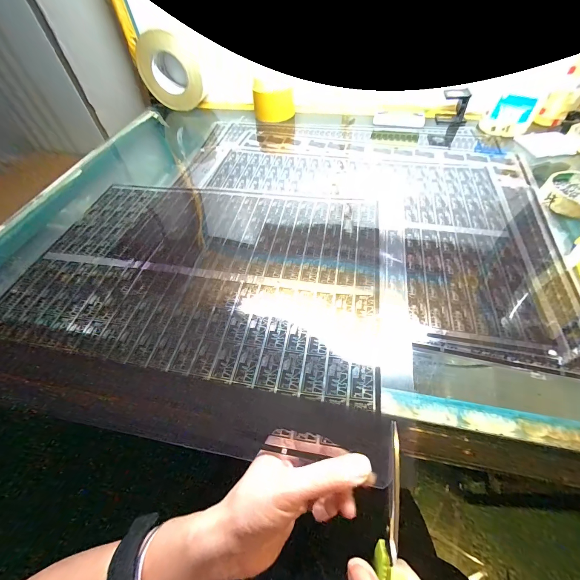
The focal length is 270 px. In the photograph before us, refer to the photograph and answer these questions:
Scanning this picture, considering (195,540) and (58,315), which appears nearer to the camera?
(195,540)

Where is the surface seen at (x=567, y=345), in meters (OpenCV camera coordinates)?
(0.260, 0.052, 0.257)

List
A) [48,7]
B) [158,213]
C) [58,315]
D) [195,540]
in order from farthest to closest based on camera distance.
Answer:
[48,7], [158,213], [58,315], [195,540]

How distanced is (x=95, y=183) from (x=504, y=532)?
136.9 cm

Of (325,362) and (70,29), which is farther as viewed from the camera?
(70,29)

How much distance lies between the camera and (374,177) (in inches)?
17.32

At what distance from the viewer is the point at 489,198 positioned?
397 millimetres

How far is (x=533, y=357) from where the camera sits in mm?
253

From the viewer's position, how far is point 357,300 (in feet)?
0.967

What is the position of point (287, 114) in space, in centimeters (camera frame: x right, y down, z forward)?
(-0.6, -39.1, 60.8)

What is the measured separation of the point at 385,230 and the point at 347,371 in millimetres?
203

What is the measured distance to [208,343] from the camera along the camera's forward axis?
0.912 ft

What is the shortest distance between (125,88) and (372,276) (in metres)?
1.059

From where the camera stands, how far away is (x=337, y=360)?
0.839 feet

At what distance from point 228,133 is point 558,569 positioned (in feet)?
4.403

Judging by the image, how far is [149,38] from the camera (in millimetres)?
560

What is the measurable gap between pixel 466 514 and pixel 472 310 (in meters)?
0.873

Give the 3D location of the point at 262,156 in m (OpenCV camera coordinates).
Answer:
(-0.051, -0.244, 0.497)

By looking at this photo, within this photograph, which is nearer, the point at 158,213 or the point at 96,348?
the point at 96,348

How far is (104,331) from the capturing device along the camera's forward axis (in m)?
0.289

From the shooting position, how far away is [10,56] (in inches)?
29.33

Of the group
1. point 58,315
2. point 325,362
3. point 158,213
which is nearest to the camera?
point 325,362

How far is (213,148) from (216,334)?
40.5cm
